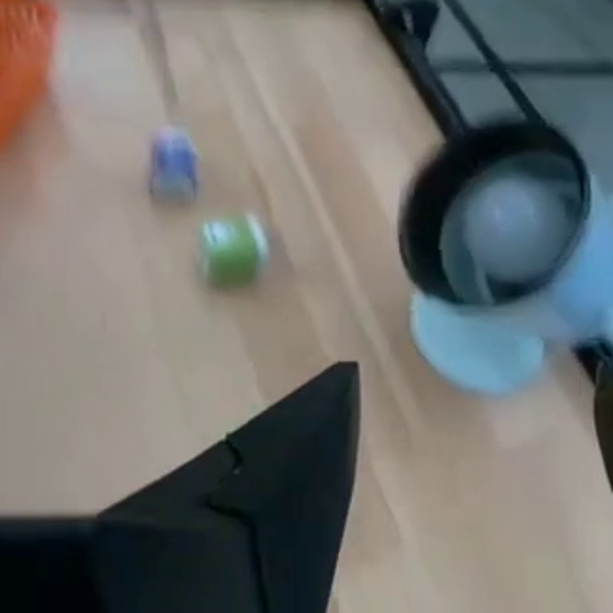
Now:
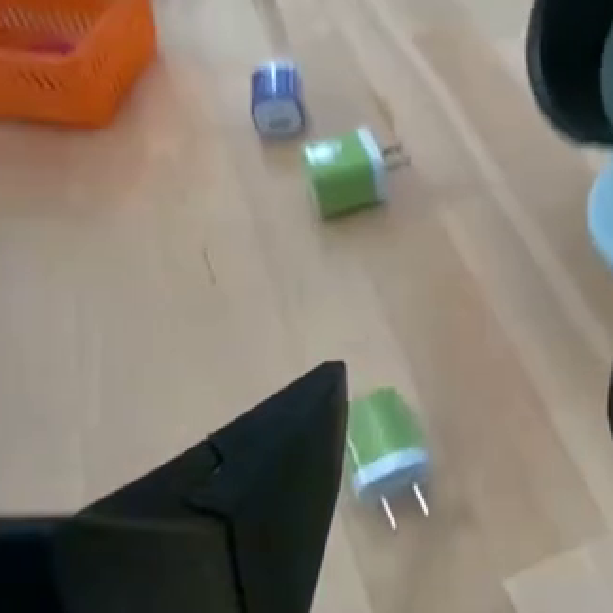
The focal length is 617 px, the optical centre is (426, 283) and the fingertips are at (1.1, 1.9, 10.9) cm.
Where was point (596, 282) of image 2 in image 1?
[413, 366]
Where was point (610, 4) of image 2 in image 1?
[448, 194]
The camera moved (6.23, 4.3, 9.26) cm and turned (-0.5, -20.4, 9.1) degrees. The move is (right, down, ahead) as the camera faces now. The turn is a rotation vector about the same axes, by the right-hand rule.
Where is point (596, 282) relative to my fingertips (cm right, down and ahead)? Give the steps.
In image 1: (413, 366)
Lens distortion: small
Without the rotation = (413, 366) rotated by (0.5, 20.4, -9.1) degrees = (654, 348)
Parallax in y = 348 - 282 = 66 px
Pixels from centre = 348 - 283 = 65 px
Depth = (focal length × move down - pixels from centre × move ahead) / parallax = (617 × 4.3 - 65 × 9.26) / 66 = (2653.1 - 601.9) / 66 = 2051.2 / 66 = 31.1 cm
Right of the camera = (x - centre x) × depth / focal length = (596 - 426) × 31.1 / 617 = 8.6 cm
Down from the camera = (y - centre y) × depth / focal length = (282 - 283) × 31.1 / 617 = -0.1 cm
Offset = (right, down, depth) - fingertips = (8.6, -0.1, 31.1) - (1.1, 1.9, 10.9) = (7.5, -2.0, 20.2) cm
If I closed now, would that point be between the fingertips? no
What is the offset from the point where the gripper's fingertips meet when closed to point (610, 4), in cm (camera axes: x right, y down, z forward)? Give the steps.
In image 1: (448, 194)
Lens distortion: small
Without the rotation = (448, 194) rotated by (0.5, 20.4, -9.1) degrees = (663, 160)
Parallax in y = 160 - 4 = 156 px
Pixels from centre = 160 - 283 = -123 px
Depth = (focal length × move down - pixels from centre × move ahead) / parallax = (617 × 4.3 - (-123) × 9.26) / 156 = (2653.1 - (-1138.98)) / 156 = 3792.08 / 156 = 24.3 cm
Right of the camera = (x - centre x) × depth / focal length = (610 - 426) × 24.3 / 617 = 7.2 cm
Down from the camera = (y - centre y) × depth / focal length = (4 - 283) × 24.3 / 617 = -11.0 cm
Offset = (right, down, depth) - fingertips = (7.2, -11.0, 24.3) - (1.1, 1.9, 10.9) = (6.1, -12.9, 13.4) cm
If I closed now, would that point be between the fingertips? no
